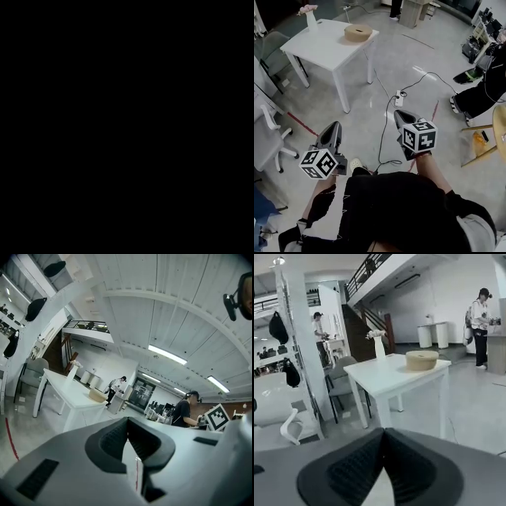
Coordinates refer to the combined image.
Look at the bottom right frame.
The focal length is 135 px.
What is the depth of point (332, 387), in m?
1.76
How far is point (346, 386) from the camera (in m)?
1.71
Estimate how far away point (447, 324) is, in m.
3.65
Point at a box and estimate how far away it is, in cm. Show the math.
Pixel: (421, 360)
Endpoints: (406, 361), (436, 361)
Span in the image = 436 - 406 = 30 px
Physical span ≈ 18.9 cm
Distance = focal length × physical span / span in the image = 135 × 18.9 / 30 = 85.0 cm
